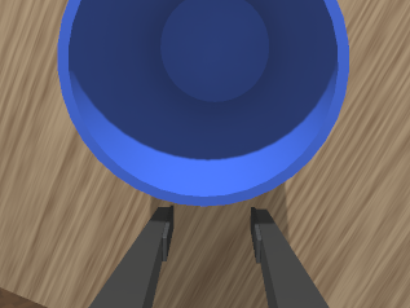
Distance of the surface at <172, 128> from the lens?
183 mm.
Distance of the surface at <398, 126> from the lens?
228 mm.
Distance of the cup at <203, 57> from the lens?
221 mm.
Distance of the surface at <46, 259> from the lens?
258 mm.
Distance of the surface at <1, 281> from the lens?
263 mm.
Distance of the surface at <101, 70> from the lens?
155 mm.
